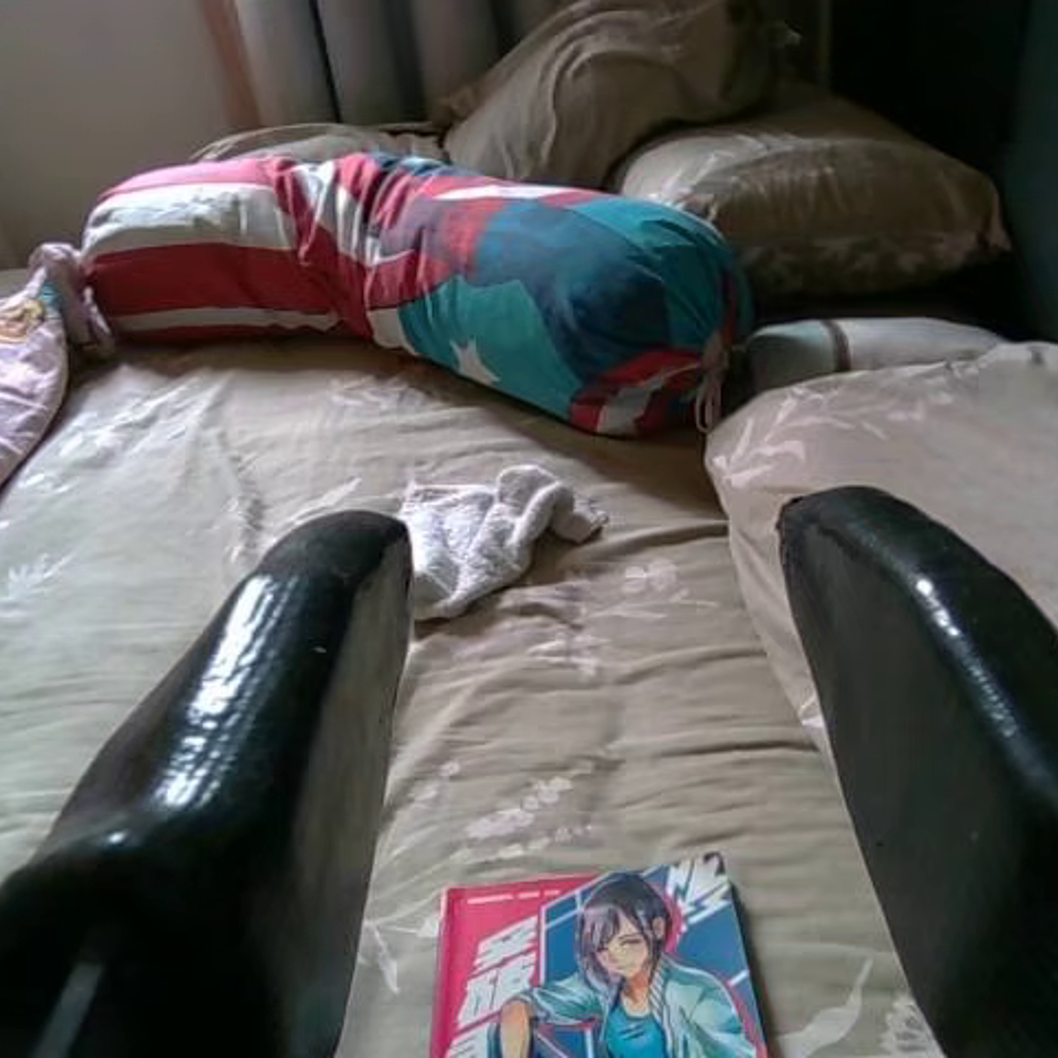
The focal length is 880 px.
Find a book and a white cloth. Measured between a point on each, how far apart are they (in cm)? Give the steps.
Book: pixel (627, 959), depth: about 39.5 cm
White cloth: pixel (474, 534), depth: about 65.5 cm
Gap in the image plane: about 21.4 cm
Depth gap = 65.5 - 39.5 = 26.0 cm
Straight-line distance = sqrt(gap in the image plane^2 + depth gap^2) = sqrt(21.4^2 + 26.0^2) = 33.7 cm
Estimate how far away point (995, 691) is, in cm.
6.3
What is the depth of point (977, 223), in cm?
85.6
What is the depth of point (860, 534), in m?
0.085
